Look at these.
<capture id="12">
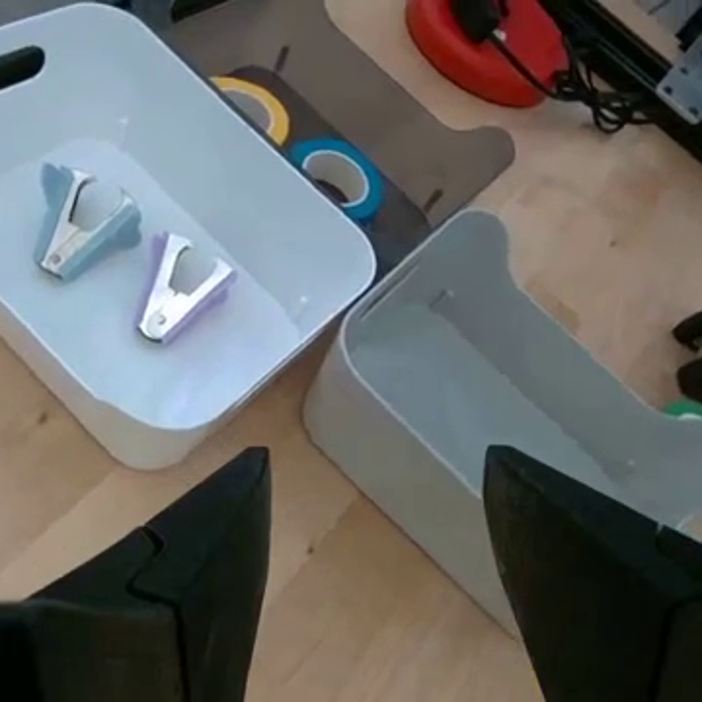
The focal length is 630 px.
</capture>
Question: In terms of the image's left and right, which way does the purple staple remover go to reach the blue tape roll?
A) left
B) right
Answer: B

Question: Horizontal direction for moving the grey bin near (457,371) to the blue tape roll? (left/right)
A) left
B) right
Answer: A

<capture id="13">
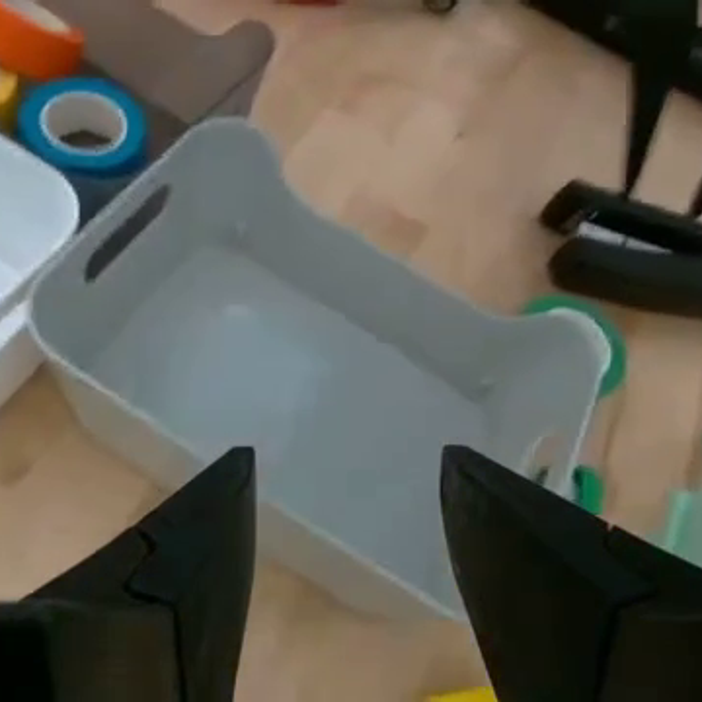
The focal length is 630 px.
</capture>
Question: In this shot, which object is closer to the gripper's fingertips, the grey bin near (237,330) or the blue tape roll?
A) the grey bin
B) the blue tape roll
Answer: A

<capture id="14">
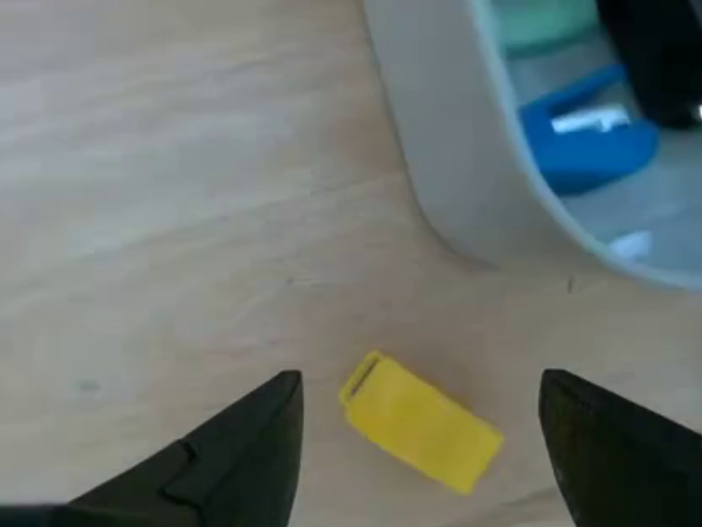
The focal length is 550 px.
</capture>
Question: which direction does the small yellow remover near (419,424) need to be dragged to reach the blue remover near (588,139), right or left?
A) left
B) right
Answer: B

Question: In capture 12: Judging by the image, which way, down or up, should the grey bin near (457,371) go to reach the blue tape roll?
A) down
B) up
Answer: B

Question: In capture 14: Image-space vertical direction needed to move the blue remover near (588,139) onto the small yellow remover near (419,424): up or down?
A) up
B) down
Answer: B

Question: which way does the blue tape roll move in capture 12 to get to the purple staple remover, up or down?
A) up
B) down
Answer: B

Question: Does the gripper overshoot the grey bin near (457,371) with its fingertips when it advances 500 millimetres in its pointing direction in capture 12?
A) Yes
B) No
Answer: A

